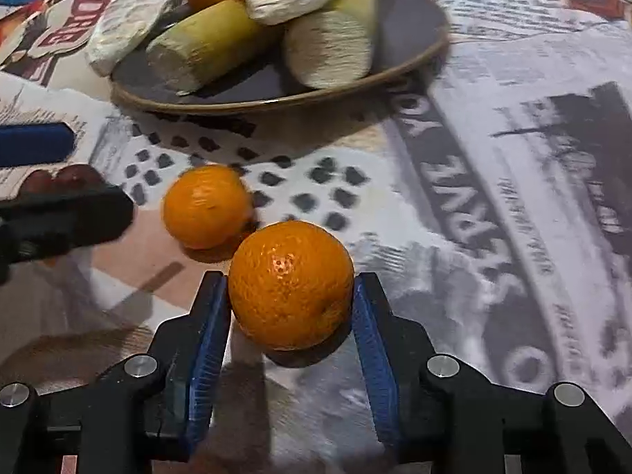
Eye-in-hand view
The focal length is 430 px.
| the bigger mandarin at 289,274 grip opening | 1.3 inches |
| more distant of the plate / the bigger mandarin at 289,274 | the plate |
